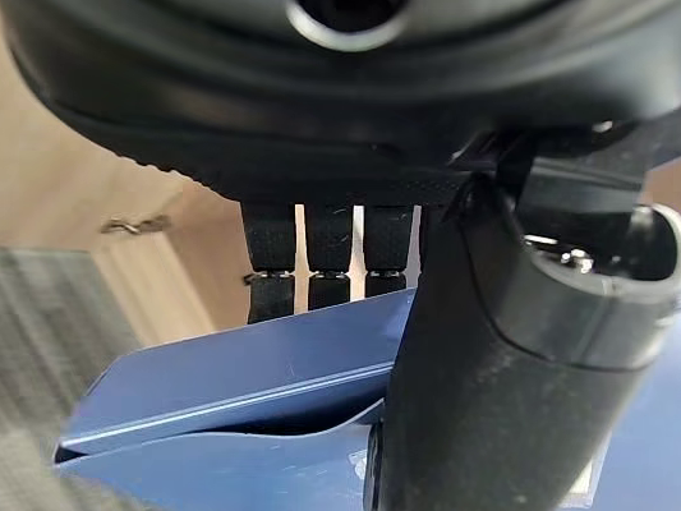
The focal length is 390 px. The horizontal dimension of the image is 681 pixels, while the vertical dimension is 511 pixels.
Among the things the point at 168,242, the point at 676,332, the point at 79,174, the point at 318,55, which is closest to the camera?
the point at 318,55

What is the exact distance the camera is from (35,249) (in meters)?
0.630

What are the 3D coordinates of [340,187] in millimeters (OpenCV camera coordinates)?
(0, -18, 100)

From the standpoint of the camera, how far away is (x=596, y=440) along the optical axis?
0.061 m

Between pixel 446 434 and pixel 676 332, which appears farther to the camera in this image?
pixel 676 332

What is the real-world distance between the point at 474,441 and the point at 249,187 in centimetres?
7.5

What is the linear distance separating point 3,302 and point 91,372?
0.155 metres

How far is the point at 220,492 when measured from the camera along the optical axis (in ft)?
0.400

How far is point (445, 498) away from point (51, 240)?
0.725 m

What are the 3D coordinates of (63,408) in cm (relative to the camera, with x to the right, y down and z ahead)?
(-40.4, 22.3, 58.5)

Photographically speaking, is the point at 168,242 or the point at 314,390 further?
the point at 168,242

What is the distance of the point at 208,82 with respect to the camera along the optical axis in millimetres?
55

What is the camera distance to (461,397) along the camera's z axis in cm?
6.4

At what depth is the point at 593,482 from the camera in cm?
13.4

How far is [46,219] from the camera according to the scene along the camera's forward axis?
556 mm

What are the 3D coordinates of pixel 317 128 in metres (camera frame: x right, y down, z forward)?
(-0.003, -0.019, 0.060)

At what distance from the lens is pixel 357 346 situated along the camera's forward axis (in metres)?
0.103

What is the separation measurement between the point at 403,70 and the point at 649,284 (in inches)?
1.75

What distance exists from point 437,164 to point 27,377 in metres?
0.702

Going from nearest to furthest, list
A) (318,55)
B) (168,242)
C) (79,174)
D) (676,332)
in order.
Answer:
1. (318,55)
2. (676,332)
3. (79,174)
4. (168,242)

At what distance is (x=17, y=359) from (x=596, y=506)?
0.695 m

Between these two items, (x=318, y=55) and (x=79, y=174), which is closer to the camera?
(x=318, y=55)

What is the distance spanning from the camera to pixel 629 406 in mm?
115
